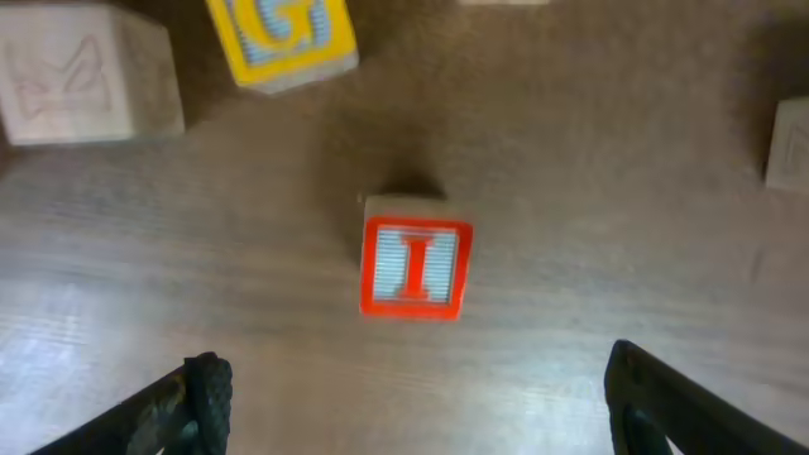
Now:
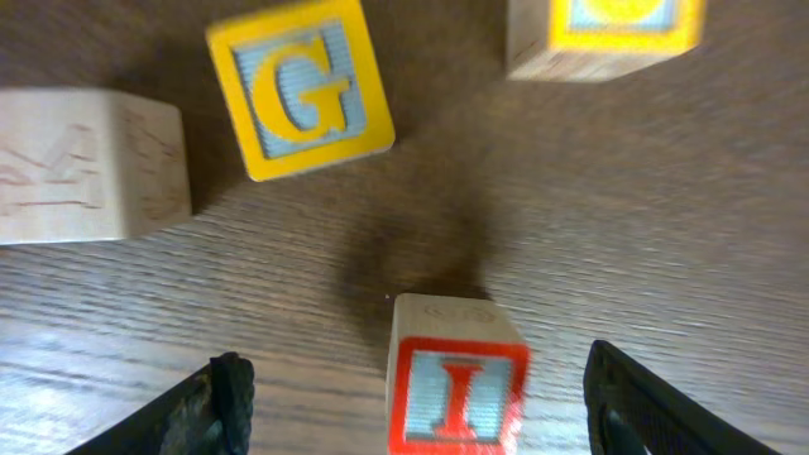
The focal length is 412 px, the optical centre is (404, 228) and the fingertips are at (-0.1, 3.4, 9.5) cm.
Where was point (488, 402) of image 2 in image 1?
[440, 269]
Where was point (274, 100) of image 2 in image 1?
[253, 12]
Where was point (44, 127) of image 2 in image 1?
[59, 38]
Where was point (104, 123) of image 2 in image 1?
[108, 33]
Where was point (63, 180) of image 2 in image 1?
[78, 86]
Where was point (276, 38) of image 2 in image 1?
out of view
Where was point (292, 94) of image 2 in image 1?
[268, 7]
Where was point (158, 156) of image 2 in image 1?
[154, 68]
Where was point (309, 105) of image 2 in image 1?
[283, 18]
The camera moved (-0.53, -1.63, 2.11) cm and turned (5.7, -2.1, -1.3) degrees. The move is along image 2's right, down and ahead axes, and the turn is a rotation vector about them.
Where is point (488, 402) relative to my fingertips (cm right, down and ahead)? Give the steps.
Same point in image 1: (440, 269)
Lens distortion: small
Without the rotation = (440, 269) rotated by (-5.7, 2.1, 1.3) degrees = (455, 312)
Shift in y = 312 - 402 = -90 px
Pixels from centre = 312 - 228 = 84 px
Depth = (focal length * move down - pixels from centre * move ahead) / shift = (412 * (-1.63) - 84 * 2.11) / (-90) = (-671.56 - 177.24) / (-90) = -848.8 / (-90) = 9.4 cm
Right of the camera = (x - centre x) * depth / focal length = (488 - 404) * 9.4 / 412 = 1.9 cm
Down from the camera = (y - centre y) * depth / focal length = (402 - 228) * 9.4 / 412 = 4.0 cm
Offset = (right, down, depth) - fingertips = (1.9, 4.0, 9.4) - (-0.1, 3.4, 9.5) = (2.0, 0.6, -0.1) cm
Is that point where the fingertips would close? maybe
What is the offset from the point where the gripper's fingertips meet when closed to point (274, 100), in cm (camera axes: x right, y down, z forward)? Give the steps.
Same point in image 1: (253, 12)
Lens distortion: small
Without the rotation = (253, 12) rotated by (-5.7, 2.1, 1.3) degrees = (280, 61)
Shift in y = 61 - 100 = -39 px
Pixels from centre = 61 - 228 = -167 px
Depth = (focal length * move down - pixels from centre * move ahead) / shift = (412 * (-1.63) - (-167) * 2.11) / (-39) = (-671.56 - (-352.37)) / (-39) = -319.19 / (-39) = 8.2 cm
Right of the camera = (x - centre x) * depth / focal length = (274 - 404) * 8.2 / 412 = -2.6 cm
Down from the camera = (y - centre y) * depth / focal length = (100 - 228) * 8.2 / 412 = -2.5 cm
Offset = (right, down, depth) - fingertips = (-2.6, -2.5, 8.2) - (-0.1, 3.4, 9.5) = (-2.5, -5.9, -1.3) cm
Is that point where the fingertips would close? no
